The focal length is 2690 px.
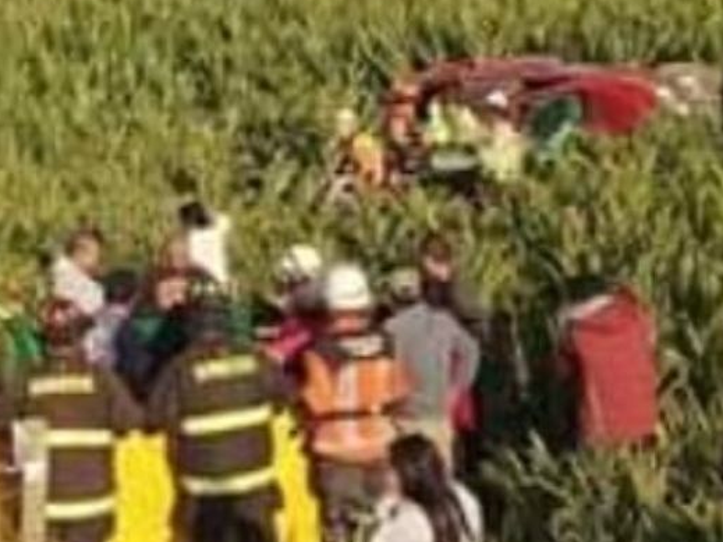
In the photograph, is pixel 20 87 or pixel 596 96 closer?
pixel 596 96

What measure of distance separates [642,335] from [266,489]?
1.74 metres

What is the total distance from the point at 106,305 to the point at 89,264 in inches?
15.2

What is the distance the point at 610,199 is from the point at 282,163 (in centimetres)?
794

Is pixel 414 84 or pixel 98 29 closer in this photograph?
pixel 414 84

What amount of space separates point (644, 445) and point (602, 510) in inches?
28.9

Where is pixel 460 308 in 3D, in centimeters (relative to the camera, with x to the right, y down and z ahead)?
(47, 18, 1280)

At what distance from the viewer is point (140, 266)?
18326 millimetres

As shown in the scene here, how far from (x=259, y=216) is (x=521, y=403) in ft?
23.6

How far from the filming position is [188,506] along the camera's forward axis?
11255 millimetres

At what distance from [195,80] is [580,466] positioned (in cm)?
2006

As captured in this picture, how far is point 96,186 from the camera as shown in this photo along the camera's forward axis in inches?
913

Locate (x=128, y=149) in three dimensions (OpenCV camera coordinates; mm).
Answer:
(-2179, -1137, 25510)

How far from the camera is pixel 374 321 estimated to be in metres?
12.1

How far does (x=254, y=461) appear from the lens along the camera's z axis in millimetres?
11051

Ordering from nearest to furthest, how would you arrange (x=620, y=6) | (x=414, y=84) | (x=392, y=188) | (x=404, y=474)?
1. (x=404, y=474)
2. (x=392, y=188)
3. (x=414, y=84)
4. (x=620, y=6)

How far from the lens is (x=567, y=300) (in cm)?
1439

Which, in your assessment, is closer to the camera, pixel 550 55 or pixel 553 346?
pixel 553 346

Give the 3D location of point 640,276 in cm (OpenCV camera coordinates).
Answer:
(146, 3, 1405)

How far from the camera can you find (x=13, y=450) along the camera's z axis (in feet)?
38.9

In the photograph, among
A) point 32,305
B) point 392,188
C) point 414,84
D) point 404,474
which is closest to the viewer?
point 404,474

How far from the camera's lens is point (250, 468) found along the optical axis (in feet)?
36.1

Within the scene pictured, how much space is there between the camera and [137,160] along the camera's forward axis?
977 inches
